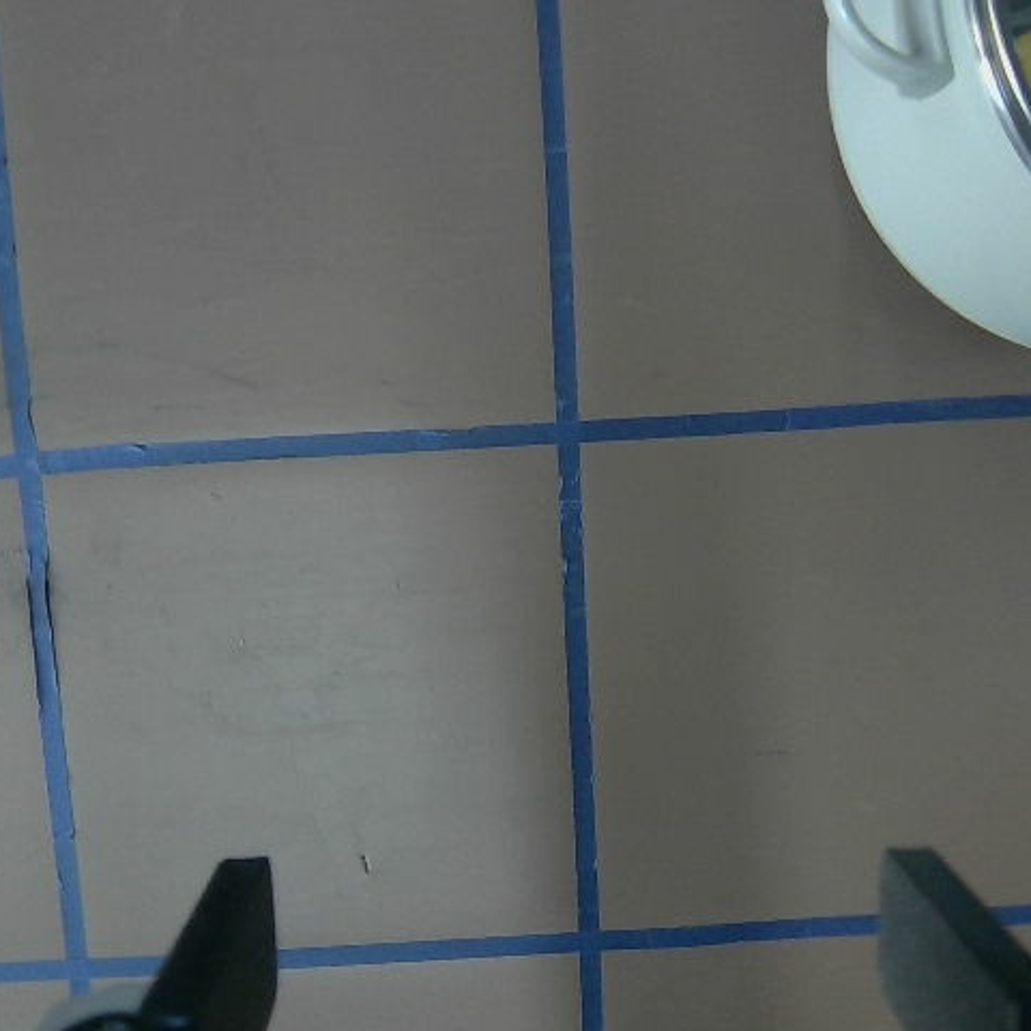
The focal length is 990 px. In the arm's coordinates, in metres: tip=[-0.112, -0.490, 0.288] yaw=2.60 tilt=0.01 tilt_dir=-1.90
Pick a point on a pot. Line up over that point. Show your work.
Pot: at (1008, 149)
Spot straight below the gripper: (521, 588)
Error right in the image ~ 0.146 m
Error up in the image ~ 0.155 m
Image right, in the arm's axes = (cos(yaw), sin(yaw)) = (cos(2.60), sin(2.60)) = (-0.857, 0.516)
Image up, in the arm's axes = (-sin(yaw), cos(yaw)) = (-0.516, -0.857)
Move = error right * image right + error up * image up = 0.146 * (-0.857, 0.516) + 0.155 * (-0.516, -0.857) = (-0.205, -0.057) m
Goal = tip + move = (-0.112, -0.490) + (-0.205, -0.057) = (-0.317, -0.547) m
Distance to move = sqrt((-0.205)**2 + (-0.057)**2) = 0.213 m
Lined up before moving (within 0.02 m)? 0.213 >= 0.02, so no
